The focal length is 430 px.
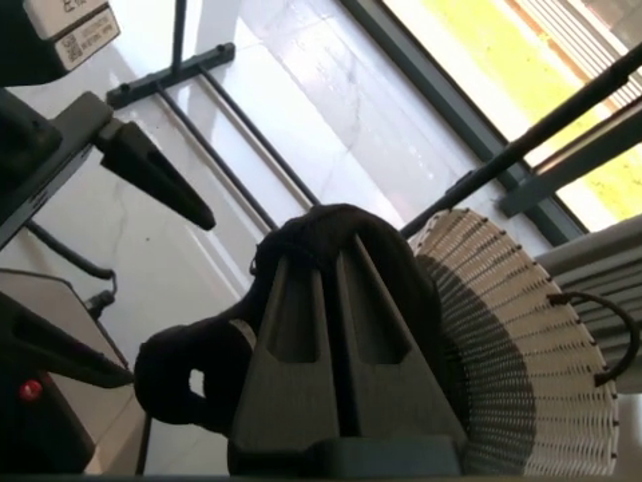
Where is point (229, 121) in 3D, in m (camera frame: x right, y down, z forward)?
(-0.249, -0.325, 1.157)

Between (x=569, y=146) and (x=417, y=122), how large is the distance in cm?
42.8

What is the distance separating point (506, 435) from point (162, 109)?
1.059 m

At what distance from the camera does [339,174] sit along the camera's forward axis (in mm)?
1230

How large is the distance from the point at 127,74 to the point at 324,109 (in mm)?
556

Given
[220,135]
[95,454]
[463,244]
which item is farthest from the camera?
[220,135]

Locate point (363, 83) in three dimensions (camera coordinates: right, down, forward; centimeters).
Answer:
(13.2, -49.9, 138.9)

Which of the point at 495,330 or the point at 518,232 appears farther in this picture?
the point at 518,232

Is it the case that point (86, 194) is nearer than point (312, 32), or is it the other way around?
point (86, 194)

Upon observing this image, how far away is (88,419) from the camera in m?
0.580

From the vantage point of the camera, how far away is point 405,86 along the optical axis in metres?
1.446

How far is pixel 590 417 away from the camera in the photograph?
0.694 m

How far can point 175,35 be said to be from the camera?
1.009 metres

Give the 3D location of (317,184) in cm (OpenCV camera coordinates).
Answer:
(-1.1, -15.5, 119.2)

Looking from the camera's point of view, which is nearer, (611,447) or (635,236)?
(611,447)

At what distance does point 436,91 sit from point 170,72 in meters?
0.804

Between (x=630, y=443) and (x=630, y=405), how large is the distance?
0.334 feet

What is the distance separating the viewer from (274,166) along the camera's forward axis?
1.160 metres

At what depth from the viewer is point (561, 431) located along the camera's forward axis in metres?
0.725

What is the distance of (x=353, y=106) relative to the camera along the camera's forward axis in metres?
1.341

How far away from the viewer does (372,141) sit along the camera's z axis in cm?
131.8

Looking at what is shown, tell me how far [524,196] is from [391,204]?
408 mm

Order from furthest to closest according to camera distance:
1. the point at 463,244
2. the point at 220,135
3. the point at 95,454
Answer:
the point at 220,135, the point at 463,244, the point at 95,454
